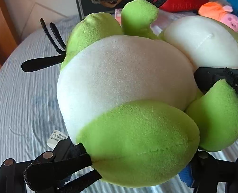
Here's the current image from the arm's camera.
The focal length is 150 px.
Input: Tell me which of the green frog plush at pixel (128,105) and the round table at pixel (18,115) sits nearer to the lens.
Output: green frog plush
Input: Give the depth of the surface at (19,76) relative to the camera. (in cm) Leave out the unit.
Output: 33.5
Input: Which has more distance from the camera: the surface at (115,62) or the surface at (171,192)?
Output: surface at (171,192)
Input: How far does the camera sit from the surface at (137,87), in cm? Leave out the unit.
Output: 7.7
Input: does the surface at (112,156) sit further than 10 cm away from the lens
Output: no
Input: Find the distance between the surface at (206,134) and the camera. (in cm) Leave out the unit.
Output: 8.0
